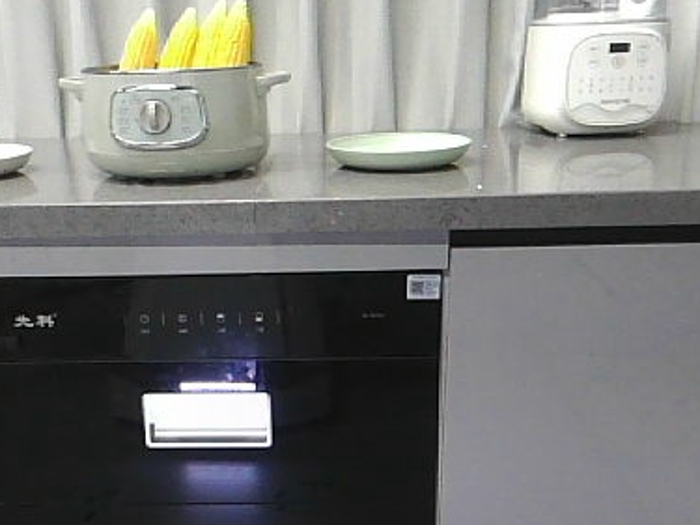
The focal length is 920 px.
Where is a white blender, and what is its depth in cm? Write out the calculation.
Pixel: (596, 55)
Opposite edges: (527, 48), (667, 48)
Size in pixels = 667 − 527 = 140 px
Real size ≈ 20.9 cm
Distance = focal length × real size / size in pixels = 920 × 20.9 / 140 = 137.3 cm
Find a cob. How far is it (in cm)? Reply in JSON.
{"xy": [140, 55], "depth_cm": 136.4}
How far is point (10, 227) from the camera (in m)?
1.100
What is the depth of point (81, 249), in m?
1.121
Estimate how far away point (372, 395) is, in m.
1.161
